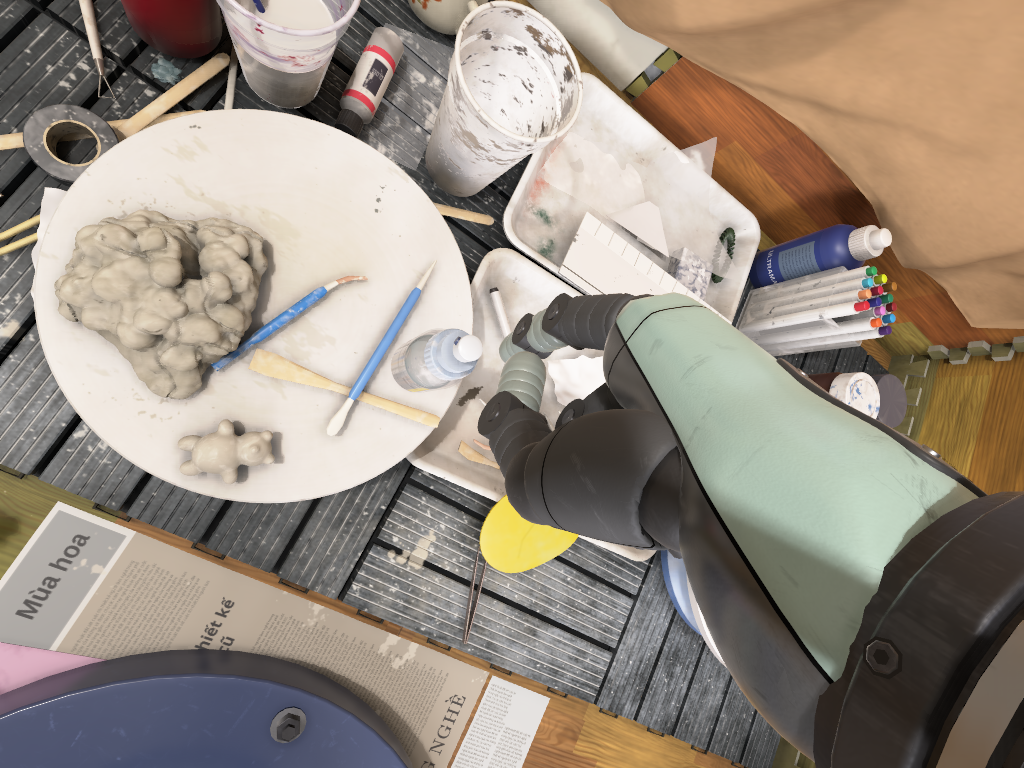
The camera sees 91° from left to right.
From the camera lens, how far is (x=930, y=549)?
0.199 feet

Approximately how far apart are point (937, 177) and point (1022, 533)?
631 mm

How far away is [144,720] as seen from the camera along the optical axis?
359 millimetres

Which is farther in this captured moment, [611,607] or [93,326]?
[611,607]

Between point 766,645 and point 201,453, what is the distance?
344 mm

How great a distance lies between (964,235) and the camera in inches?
21.21

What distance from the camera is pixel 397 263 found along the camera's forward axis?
403 millimetres

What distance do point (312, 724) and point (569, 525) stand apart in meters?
0.411

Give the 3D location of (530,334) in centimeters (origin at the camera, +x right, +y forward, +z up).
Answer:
(0.7, 19.7, 1.9)

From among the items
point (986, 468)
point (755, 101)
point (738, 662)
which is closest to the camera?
point (738, 662)

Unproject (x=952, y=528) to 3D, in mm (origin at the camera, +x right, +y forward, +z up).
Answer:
(54, 62, -18)

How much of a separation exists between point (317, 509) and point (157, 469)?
135mm

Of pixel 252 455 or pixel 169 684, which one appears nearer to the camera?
pixel 252 455

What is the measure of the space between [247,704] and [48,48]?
20.26 inches

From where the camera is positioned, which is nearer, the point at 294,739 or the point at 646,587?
the point at 294,739

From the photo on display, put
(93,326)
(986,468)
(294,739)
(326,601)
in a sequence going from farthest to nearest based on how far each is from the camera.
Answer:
(986,468) > (326,601) > (294,739) > (93,326)

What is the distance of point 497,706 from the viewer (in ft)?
1.689

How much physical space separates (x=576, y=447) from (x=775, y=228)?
727 mm

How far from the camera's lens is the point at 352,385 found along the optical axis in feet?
1.257

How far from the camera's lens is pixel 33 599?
37.2 centimetres

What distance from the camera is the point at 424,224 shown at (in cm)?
41.4

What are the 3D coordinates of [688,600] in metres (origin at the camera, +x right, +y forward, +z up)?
(0.200, 0.576, -0.246)

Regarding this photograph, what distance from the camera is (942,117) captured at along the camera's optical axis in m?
0.467
